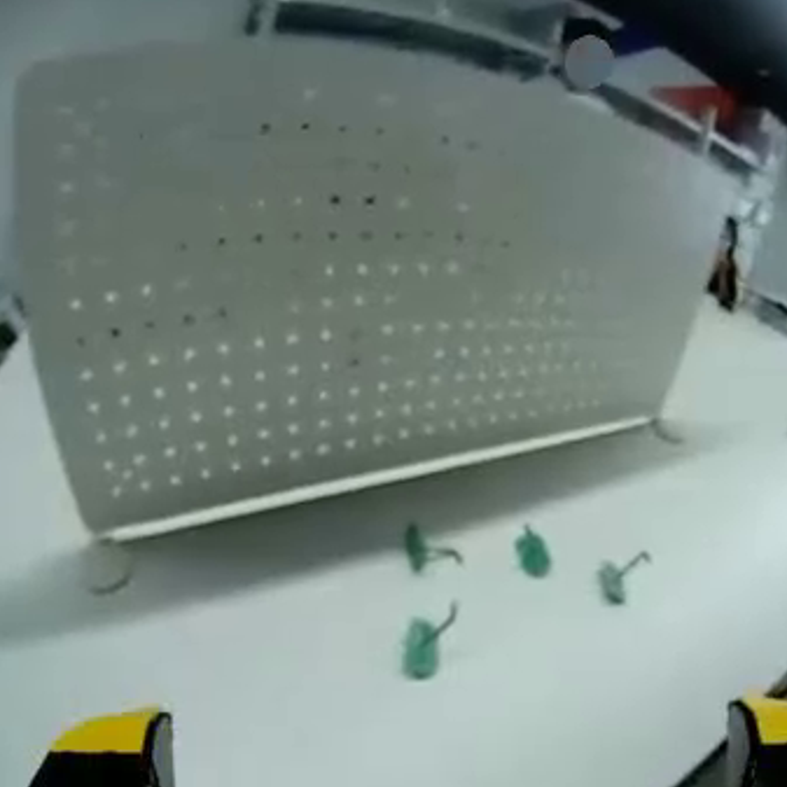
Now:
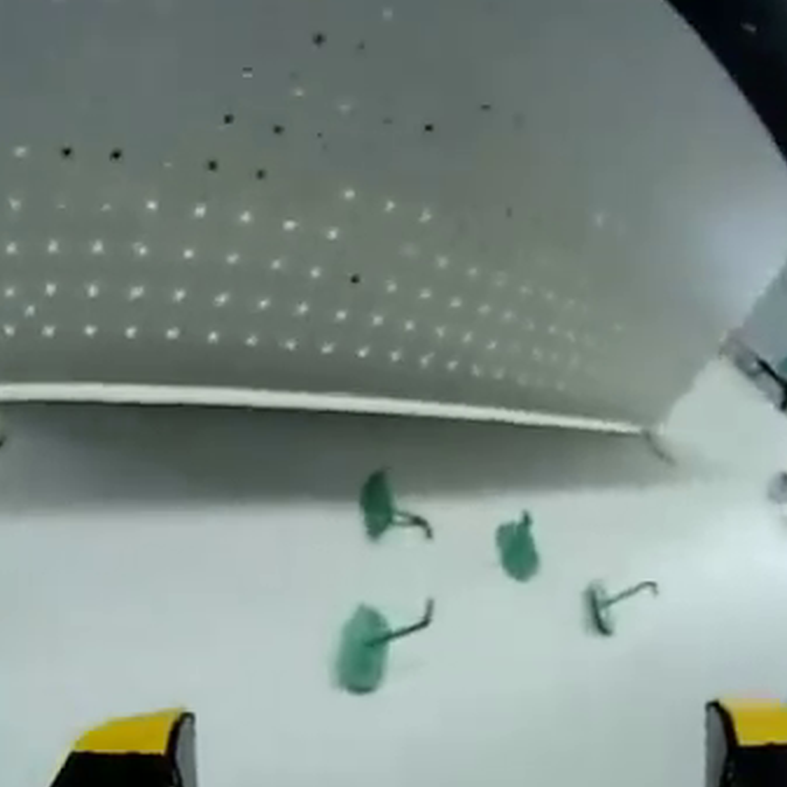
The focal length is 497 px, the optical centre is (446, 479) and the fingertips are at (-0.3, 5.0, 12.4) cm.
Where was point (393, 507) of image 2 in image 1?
[426, 547]
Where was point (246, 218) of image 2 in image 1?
[259, 343]
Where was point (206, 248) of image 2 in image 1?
[238, 373]
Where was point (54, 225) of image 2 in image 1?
[123, 387]
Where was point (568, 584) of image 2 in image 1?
[583, 570]
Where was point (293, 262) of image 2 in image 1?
[305, 364]
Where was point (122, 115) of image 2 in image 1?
[141, 271]
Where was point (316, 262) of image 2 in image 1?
[323, 359]
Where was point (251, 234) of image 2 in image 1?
[267, 353]
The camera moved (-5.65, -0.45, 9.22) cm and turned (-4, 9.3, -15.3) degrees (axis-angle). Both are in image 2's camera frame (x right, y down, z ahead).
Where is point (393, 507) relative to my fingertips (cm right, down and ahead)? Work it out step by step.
Same point in image 1: (426, 547)
Lens distortion: small
Without the rotation = (426, 547) rotated by (4, -9.3, 15.3) degrees = (332, 495)
Disparity in x = 332 - 393 = -61 px
Pixels from centre = 332 - 446 = -114 px
Depth = (focal length * move right - pixels from centre * move ahead) / disparity = (497 * (-5.65) - (-114) * 9.22) / (-61) = (-2808.05 - (-1051.08)) / (-61) = -1756.97 / (-61) = 28.8 cm
Right of the camera = (x - centre x) * depth / focal length = (393 - 446) * 28.8 / 497 = -3.1 cm
Down from the camera = (y - centre y) * depth / focal length = (507 - 479) * 28.8 / 497 = 1.6 cm
From the fingertips = (right, down, depth) - fingertips = (-3.1, 1.6, 28.8) - (-0.3, 5.0, 12.4) = (-2.8, -3.4, 16.4) cm
If I closed now, would that point be between the fingertips? no
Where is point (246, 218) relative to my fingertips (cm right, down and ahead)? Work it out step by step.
Same point in image 1: (259, 343)
Lens distortion: too large to triangulate
Depth by eye ≈ 21.9 cm
Right of the camera ≈ -10.5 cm
Down from the camera ≈ -13.7 cm
From the fingertips = (right, down, depth) - fingertips = (-10.5, -13.7, 21.9) - (-0.3, 5.0, 12.4) = (-10.2, -18.7, 9.5) cm
If I closed now, would that point be between the fingertips? no
